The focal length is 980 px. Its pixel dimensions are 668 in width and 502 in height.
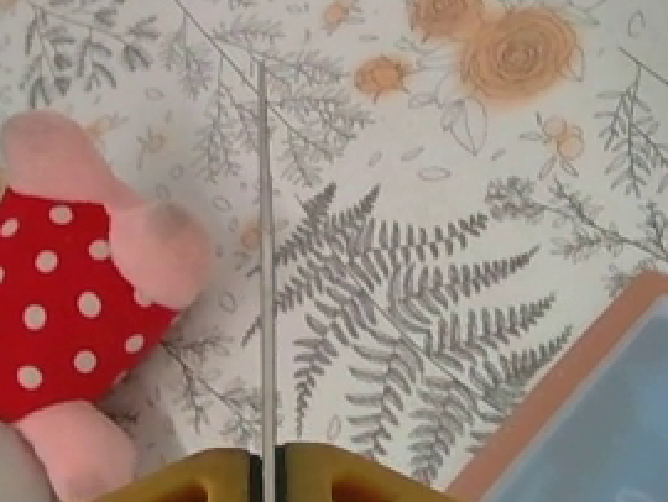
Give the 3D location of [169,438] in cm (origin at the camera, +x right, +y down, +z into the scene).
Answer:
(-6.1, 6.8, 36.3)

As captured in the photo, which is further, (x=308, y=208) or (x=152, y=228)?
(x=308, y=208)

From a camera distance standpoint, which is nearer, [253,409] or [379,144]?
[253,409]

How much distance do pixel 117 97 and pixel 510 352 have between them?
23.5 centimetres

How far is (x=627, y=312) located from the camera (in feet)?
1.02

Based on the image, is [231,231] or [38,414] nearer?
[38,414]

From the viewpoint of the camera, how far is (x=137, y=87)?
456 millimetres

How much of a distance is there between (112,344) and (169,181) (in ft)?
0.32

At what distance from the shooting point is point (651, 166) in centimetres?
33.1

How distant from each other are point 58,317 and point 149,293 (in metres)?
0.03

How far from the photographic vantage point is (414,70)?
0.39 metres

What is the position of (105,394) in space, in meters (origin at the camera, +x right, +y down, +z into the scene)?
(-0.084, 0.052, 0.360)

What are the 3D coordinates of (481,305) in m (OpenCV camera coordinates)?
(0.049, 0.018, 0.336)

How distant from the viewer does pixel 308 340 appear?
1.173ft

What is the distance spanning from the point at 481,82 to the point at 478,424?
5.19 inches

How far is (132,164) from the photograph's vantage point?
17.10 inches

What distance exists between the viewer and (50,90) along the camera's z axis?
1.582ft

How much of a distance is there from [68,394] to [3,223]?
0.224ft

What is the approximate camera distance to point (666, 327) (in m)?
0.30

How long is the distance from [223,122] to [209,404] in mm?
127

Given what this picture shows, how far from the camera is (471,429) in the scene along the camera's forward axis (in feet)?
1.05
